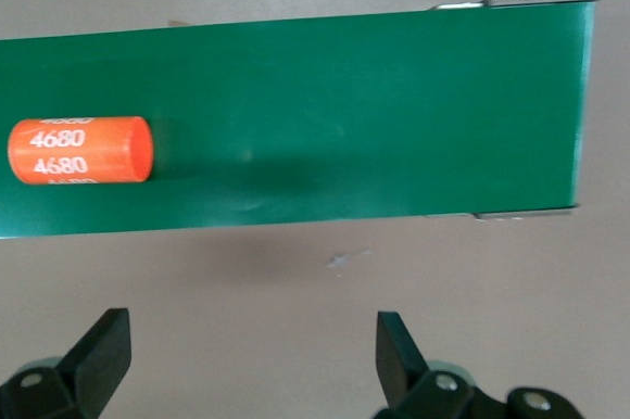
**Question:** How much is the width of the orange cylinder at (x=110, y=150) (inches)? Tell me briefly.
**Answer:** A gripper closing on the orange cylinder at (x=110, y=150) needs an opening of about 1.7 in.

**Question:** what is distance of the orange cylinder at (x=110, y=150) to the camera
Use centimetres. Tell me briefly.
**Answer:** The orange cylinder at (x=110, y=150) is at a depth of 27.4 cm.

